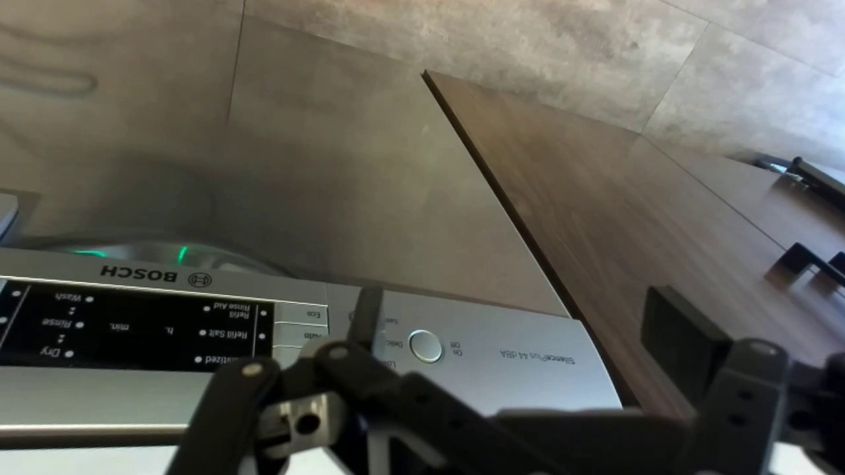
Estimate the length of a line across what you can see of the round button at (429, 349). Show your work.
Actual size: about 2.3 cm
Opposite edges: (412, 332), (439, 359)
Size in pixels = sqrt((439 - 412)^2 + (359 - 332)^2) = 38 px
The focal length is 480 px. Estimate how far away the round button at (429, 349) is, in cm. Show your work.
Distance = focal length * actual size / size in pixels = 480 * 2.3 / 38 = 29.1 cm
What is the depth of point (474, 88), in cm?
87.8
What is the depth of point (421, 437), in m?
0.082
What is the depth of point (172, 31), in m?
0.597
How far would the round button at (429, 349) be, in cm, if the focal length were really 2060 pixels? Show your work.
Distance = focal length * actual size / size in pixels = 2060 * 2.3 / 38 = 124.7 cm
